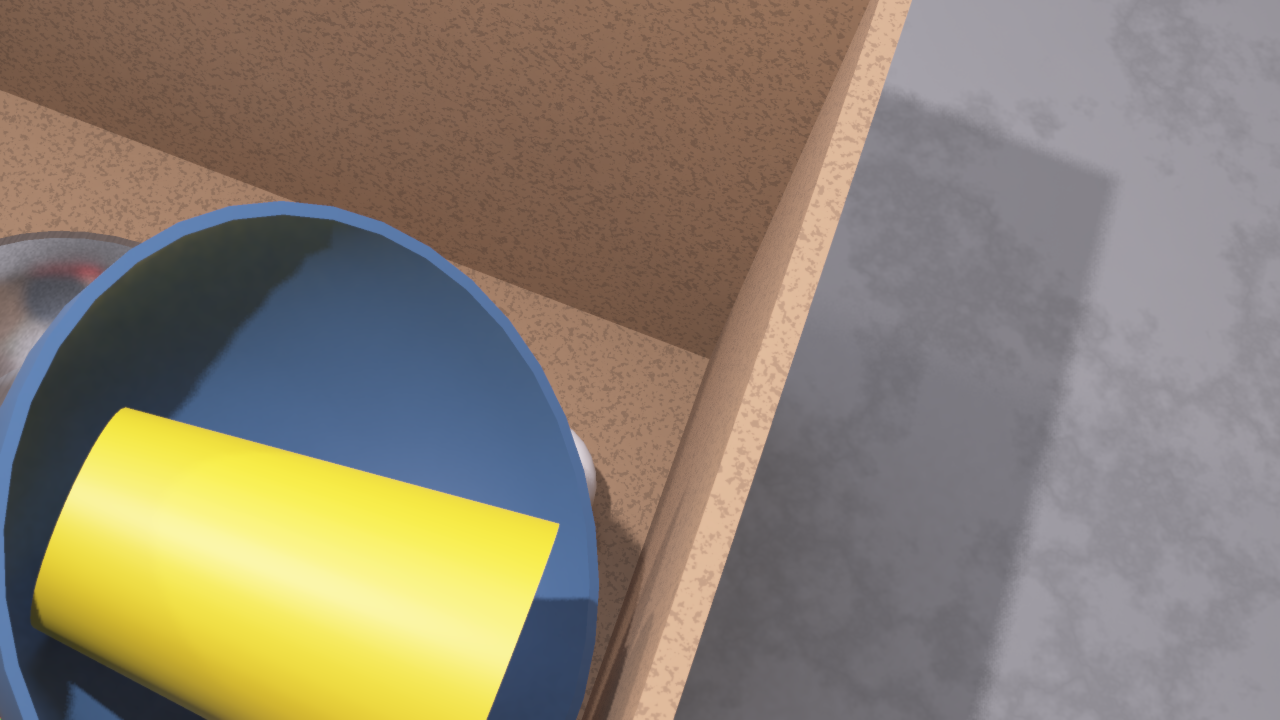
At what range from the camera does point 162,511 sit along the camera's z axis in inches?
18.83

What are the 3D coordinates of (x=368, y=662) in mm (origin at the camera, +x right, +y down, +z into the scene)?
(-54, 60, 472)

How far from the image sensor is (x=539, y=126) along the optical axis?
2.201 feet

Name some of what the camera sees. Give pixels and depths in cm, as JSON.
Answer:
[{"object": "cup", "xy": [284, 580], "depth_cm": 47.5}]

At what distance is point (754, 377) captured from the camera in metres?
0.489

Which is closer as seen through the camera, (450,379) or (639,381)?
(450,379)

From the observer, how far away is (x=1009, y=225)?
0.795 metres

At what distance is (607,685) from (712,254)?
15.2 cm

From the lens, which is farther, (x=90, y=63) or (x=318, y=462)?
(x=90, y=63)

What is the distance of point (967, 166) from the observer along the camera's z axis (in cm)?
80.4

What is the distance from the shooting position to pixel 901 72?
81.8 cm

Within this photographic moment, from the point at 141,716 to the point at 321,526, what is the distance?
0.081 metres

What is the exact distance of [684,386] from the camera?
0.737 meters

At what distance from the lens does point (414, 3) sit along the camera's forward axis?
0.642 m

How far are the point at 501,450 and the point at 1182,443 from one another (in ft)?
0.946

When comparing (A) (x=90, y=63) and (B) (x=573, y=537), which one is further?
(A) (x=90, y=63)

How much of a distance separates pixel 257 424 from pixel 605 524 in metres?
0.173

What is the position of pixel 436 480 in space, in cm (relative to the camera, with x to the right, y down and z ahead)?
(-4.9, 2.9, 57.3)
